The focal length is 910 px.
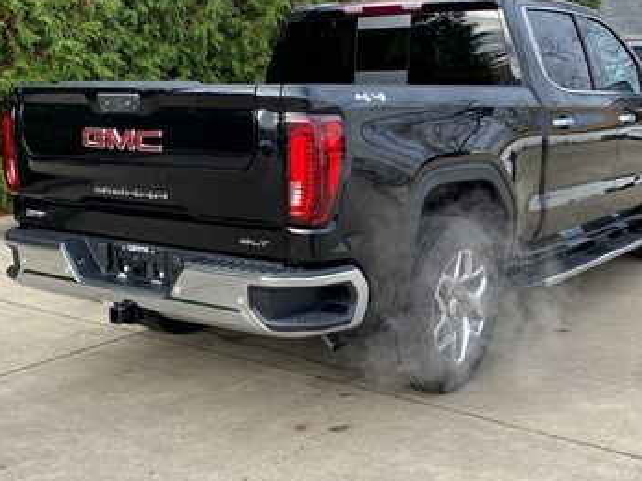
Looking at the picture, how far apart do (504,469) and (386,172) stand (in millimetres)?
1302

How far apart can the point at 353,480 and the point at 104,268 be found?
1.57 m

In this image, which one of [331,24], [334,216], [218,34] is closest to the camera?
[334,216]

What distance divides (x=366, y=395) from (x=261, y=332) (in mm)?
1031

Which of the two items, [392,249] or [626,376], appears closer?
[392,249]

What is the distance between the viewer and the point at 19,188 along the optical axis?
4.64 metres

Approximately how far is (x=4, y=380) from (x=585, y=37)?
4.08 meters

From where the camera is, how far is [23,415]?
166 inches

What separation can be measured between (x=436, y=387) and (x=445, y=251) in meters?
0.66

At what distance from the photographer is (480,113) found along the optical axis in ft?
14.6

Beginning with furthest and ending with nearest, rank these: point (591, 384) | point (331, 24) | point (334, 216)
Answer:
point (331, 24)
point (591, 384)
point (334, 216)

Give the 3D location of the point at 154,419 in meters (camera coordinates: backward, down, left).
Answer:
(-4.16, 0.82, 0.76)

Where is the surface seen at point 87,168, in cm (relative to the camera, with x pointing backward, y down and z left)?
(-425, -33, 109)

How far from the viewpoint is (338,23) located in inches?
224

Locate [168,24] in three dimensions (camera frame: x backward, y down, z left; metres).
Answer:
(-10.39, -2.45, 1.73)

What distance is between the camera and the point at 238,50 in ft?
36.2

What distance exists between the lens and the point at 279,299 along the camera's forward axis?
3.60 m

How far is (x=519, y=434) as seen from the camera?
13.0 ft

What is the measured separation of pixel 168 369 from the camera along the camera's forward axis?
4.87 m

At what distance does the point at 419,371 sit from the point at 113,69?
6556mm

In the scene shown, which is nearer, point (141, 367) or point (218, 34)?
point (141, 367)

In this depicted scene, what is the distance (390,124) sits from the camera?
3.86 metres

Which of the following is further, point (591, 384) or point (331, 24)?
point (331, 24)
